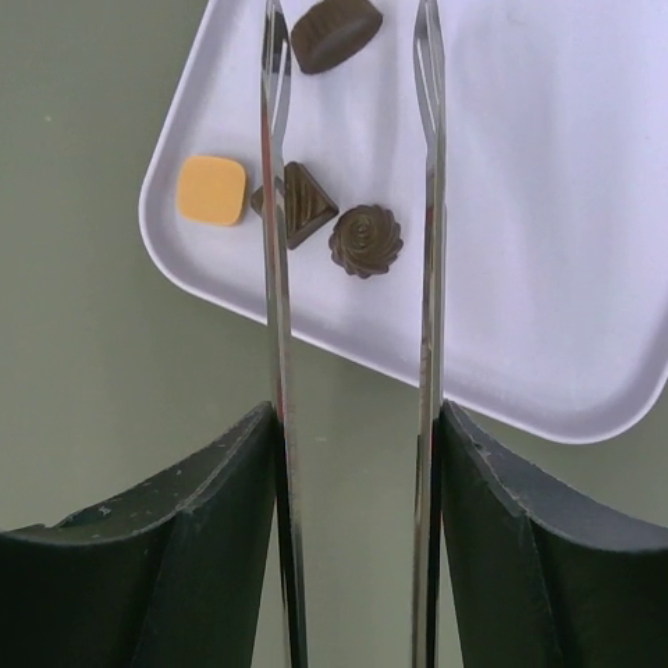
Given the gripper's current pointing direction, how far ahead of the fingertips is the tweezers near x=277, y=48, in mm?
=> 153
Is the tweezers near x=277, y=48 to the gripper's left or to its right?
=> left
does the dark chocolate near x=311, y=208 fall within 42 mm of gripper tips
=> No.
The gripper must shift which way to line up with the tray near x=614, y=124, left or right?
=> right
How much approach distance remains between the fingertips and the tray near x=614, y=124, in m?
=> 0.124
